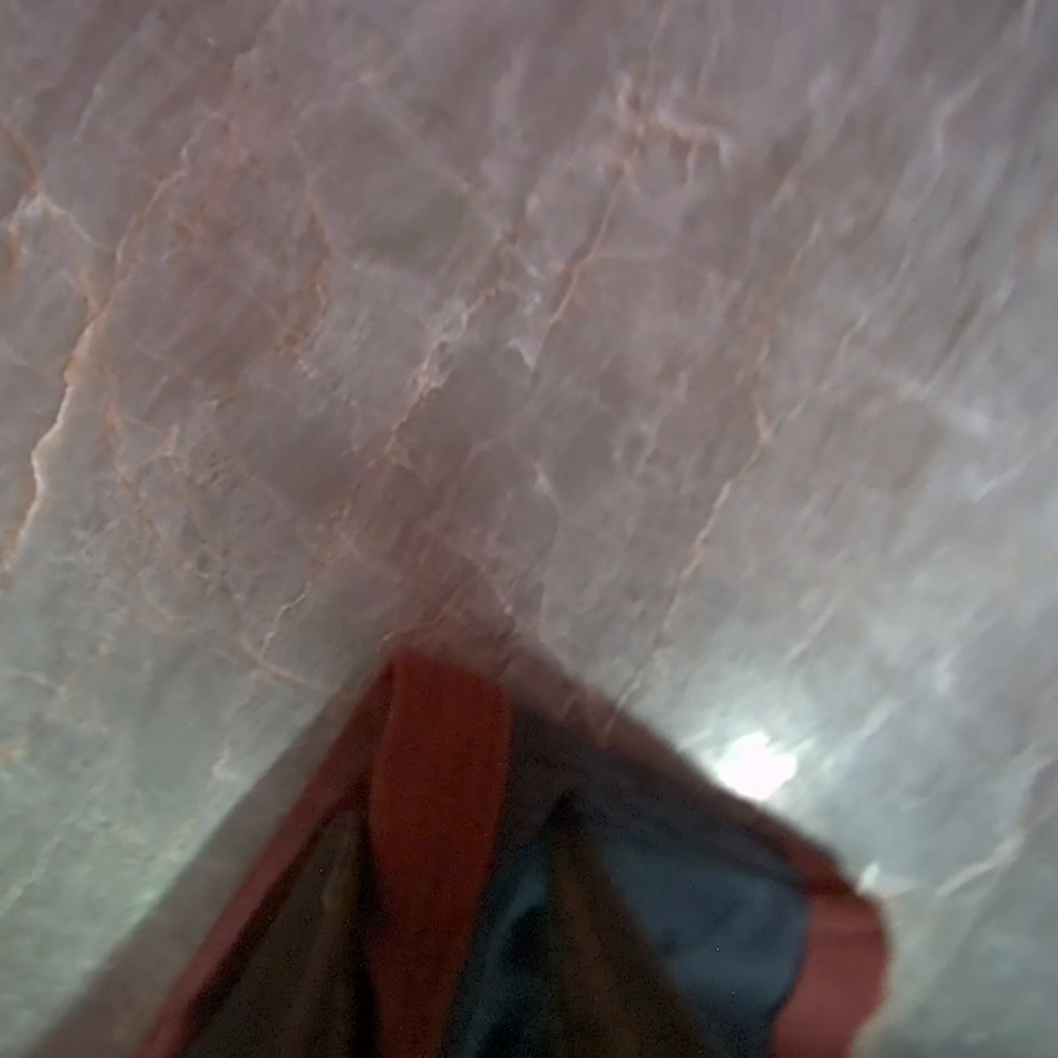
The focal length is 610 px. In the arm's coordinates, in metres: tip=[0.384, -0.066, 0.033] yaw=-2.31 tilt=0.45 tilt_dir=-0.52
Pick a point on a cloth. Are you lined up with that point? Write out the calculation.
Cloth: at (625, 927)
Spot straight below the gripper: (452, 781)
Offset right in the picture ~ 0.024 m
Offset up in the picture ~ 0.005 m (measured in the arm's xy plane; from this camera angle, the point appears below the landing spot)
Picture right, in the arm's axes = (cos(yaw), sin(yaw)) = (cos(-2.31), sin(-2.31)) = (-0.674, -0.739)
Picture up, in the arm's axes = (-sin(yaw), cos(yaw)) = (0.739, -0.674)
Move = offset right * picture right + offset up * picture up = 0.024 * (-0.674, -0.739) + 0.005 * (0.739, -0.674) = (-0.012, -0.021) m
Target = tip + move = (0.384, -0.066) + (-0.012, -0.021) = (0.372, -0.087) m
Distance to move = sqrt((-0.012)**2 + (-0.021)**2) = 0.024 m
Lined up (within 0.02 m)? 0.024 >= 0.02, so no
